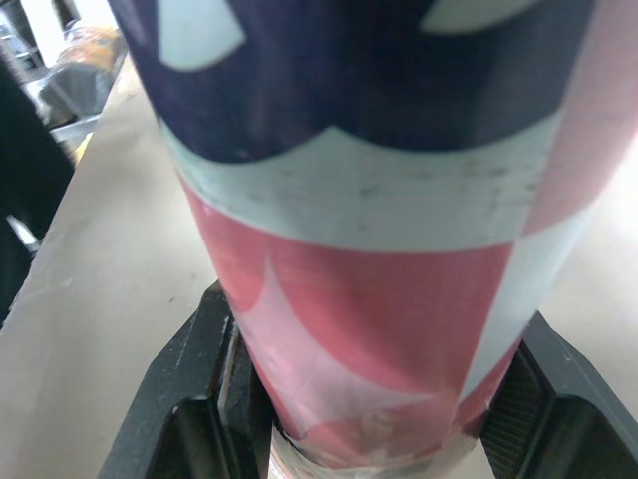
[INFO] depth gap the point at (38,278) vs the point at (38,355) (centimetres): 3.3
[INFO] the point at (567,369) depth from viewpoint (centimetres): 6.1
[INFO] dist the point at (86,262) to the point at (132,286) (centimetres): 3.6
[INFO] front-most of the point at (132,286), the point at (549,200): point at (549,200)
